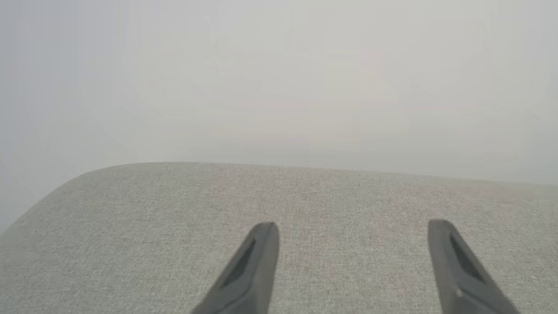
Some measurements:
Camera-to-surface at column 534, row 96 range? Answer: Roughly 57.4 centimetres.
Camera-to-surface at column 432, row 91 range? Answer: Roughly 59.9 centimetres.
Camera-to-surface at column 35, row 157 range? Answer: Roughly 78.3 centimetres.
Camera-to-surface at column 512, row 21 range? Answer: Roughly 52.7 centimetres.
